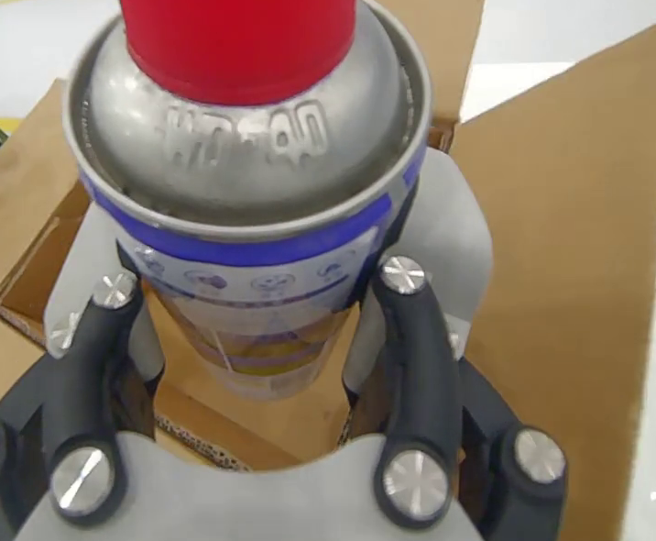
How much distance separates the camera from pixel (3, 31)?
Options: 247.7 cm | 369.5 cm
247.7 cm
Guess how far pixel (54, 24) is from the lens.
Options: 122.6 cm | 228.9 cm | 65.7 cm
228.9 cm
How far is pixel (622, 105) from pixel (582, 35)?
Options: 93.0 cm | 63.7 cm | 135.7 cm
135.7 cm
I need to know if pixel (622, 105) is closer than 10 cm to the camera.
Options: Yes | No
No
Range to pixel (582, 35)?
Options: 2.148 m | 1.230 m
1.230 m
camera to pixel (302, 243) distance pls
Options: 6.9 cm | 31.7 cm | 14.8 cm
6.9 cm
